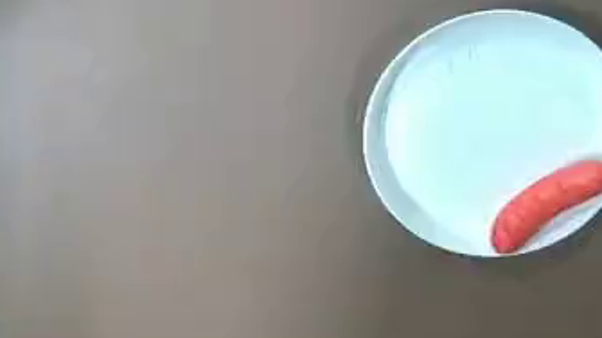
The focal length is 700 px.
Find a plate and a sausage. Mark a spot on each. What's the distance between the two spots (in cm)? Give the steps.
Plate: pixel (500, 96), depth ~ 49.8 cm
Sausage: pixel (581, 180), depth ~ 48.2 cm
Offset in the image plane ~ 7.8 cm
Depth offset = 49.8 - 48.2 = 1.6 cm
Distance = sqrt(offset in the image plane**2 + depth offset**2) = sqrt(7.8**2 + 1.6**2) = 8.0 cm
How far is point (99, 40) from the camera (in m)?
0.544
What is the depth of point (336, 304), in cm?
57.5
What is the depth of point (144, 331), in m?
0.616
